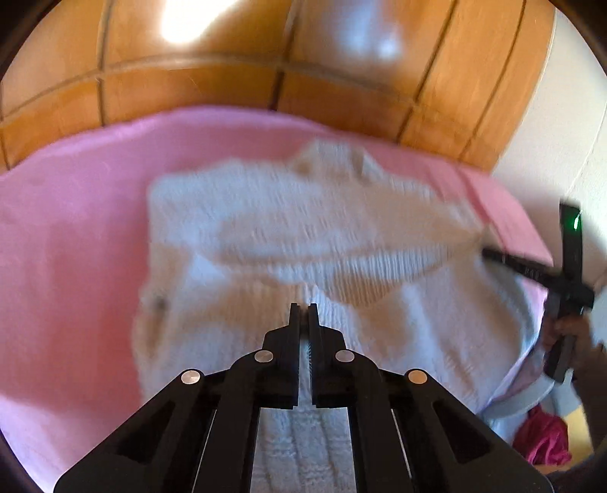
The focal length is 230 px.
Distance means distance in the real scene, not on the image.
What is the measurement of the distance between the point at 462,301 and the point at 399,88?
22.97 inches

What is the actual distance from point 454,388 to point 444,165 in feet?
2.221

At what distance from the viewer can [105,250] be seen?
15.1cm

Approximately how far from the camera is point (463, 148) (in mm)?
716

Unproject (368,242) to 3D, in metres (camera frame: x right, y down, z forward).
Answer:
(0.061, -0.012, 0.214)

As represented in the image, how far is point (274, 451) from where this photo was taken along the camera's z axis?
91mm

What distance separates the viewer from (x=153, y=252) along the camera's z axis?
16.3 centimetres

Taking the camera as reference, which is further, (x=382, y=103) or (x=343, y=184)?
(x=382, y=103)

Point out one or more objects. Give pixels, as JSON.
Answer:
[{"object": "crumpled magenta cloth", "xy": [543, 440]}, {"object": "pale cream wall", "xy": [546, 114]}]

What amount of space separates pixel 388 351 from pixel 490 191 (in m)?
0.864

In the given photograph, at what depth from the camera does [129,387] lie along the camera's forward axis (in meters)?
0.099

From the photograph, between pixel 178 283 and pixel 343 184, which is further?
pixel 343 184

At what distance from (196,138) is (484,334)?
0.455 meters

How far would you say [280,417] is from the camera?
4.12 inches

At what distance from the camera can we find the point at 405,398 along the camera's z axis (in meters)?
0.061

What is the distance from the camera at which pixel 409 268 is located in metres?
0.206

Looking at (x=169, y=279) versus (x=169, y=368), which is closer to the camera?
(x=169, y=368)

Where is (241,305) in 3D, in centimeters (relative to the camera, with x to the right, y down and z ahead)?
(-3.9, 3.2, 13.9)
